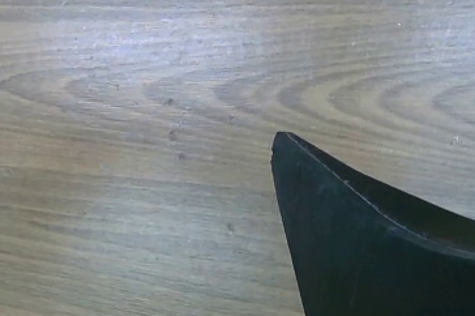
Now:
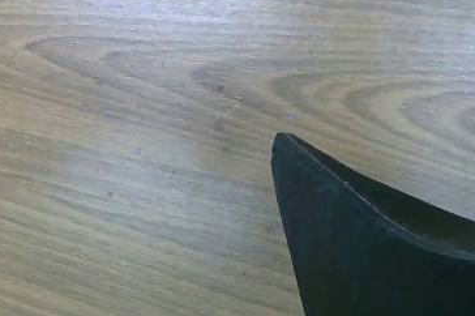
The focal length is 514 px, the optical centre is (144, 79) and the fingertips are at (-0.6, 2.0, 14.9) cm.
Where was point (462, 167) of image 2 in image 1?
[389, 144]
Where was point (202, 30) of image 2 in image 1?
[149, 51]
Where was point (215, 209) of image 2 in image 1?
[178, 213]
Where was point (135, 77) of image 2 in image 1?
[94, 101]
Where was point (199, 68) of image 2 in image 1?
[150, 85]
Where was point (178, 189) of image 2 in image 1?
[142, 200]
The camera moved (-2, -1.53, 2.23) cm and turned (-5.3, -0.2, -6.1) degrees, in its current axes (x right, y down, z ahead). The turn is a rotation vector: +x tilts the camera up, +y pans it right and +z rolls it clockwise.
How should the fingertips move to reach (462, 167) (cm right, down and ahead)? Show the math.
Same point in image 1: (389, 144)
Lens distortion: small
With the camera's turn undone = (389, 144) rotated by (5.3, 0.2, 6.1) degrees = (383, 122)
Disparity in x = 383 − 462 = -79 px
Pixels from centre = 383 − 144 = 239 px
Depth = (focal length × move right − pixels from centre × move ahead) / disparity = (514 × (-2) − 239 × 2.23) / (-79) = (-1028 − 532.97) / (-79) = -1560.97 / (-79) = 19.8 cm
Right of the camera ≈ 12.5 cm
Down from the camera ≈ 3.4 cm
Offset = (right, down, depth) − fingertips = (12.5, 3.4, 19.8) − (-0.6, 2.0, 14.9) = (13.1, 1.4, 4.9) cm
Is that point where the fingertips would close? no
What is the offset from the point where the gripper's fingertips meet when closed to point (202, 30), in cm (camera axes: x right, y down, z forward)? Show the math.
Same point in image 1: (149, 51)
Lens distortion: small
With the camera's turn undone = (149, 51) rotated by (5.3, 0.2, 6.1) degrees = (156, 4)
Disparity in x = 156 − 202 = -46 px
Pixels from centre = 156 − 144 = 12 px
Depth = (focal length × move right − pixels from centre × move ahead) / disparity = (514 × (-2) − 12 × 2.23) / (-46) = (-1028 − 26.76) / (-46) = -1054.76 / (-46) = 22.9 cm
Right of the camera = (x − centre x) × depth / focal length = (202 − 144) × 22.9 / 514 = 2.6 cm
Down from the camera = (y − centre y) × depth / focal length = (30 − 79) × 22.9 / 514 = -2.2 cm
Offset = (right, down, depth) − fingertips = (2.6, -2.2, 22.9) − (-0.6, 2.0, 14.9) = (3.2, -4.2, 8.0) cm
Is that point where the fingertips would close? no
